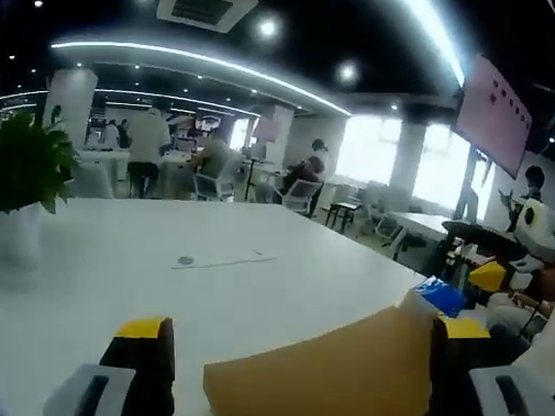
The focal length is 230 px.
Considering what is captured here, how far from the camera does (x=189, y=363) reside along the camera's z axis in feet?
0.60

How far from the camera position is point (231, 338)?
8.67 inches

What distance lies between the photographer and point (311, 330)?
0.24 m

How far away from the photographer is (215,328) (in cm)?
22.7

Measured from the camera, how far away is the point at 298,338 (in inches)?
9.15

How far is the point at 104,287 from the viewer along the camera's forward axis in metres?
0.23

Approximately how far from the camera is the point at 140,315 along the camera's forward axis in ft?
0.71

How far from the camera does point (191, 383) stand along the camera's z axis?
160 mm
